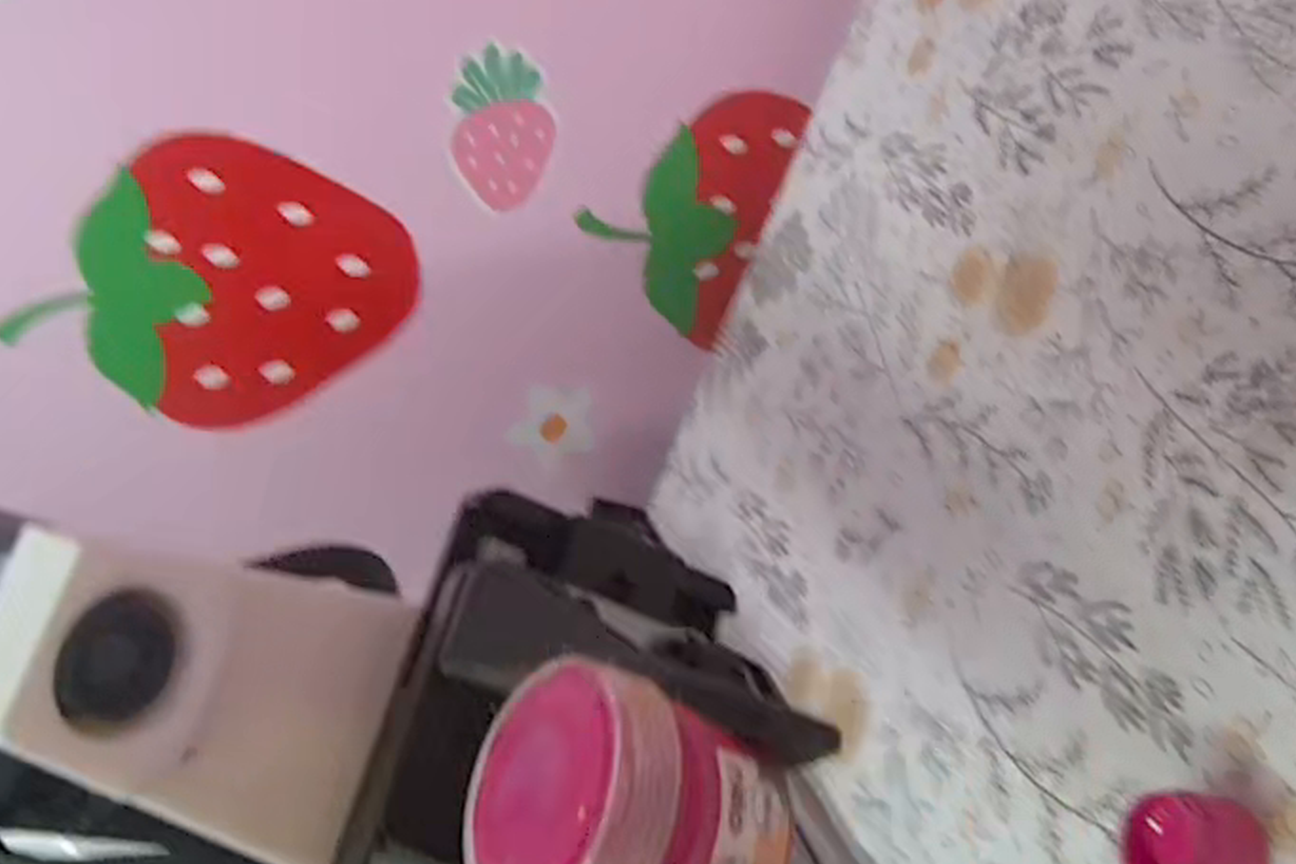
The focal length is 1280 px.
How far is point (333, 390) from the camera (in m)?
0.781
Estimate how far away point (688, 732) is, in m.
0.173
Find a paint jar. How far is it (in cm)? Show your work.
Position in the image: (628, 817)
Opposite edges: (473, 774), (789, 860)
Span in pixels = √((789 - 473)² + (860 - 774)²) = 327 px
Actual span ≈ 4.5 cm
Depth = focal length × actual span / span in pixels = 1280 × 4.5 / 327 = 17.6 cm
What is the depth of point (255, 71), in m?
0.706
